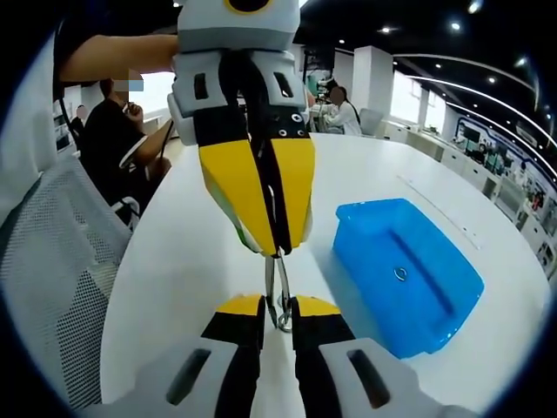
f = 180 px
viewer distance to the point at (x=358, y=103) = 352.1 centimeters
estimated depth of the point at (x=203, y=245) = 20.2 centimeters
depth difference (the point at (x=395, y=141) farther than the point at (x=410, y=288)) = 251.3 centimeters
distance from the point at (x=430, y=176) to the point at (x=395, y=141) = 294.5 centimeters
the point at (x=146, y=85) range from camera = 270.3 centimeters
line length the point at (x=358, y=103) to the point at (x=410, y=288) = 464.1 centimeters
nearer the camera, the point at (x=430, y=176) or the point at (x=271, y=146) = the point at (x=271, y=146)
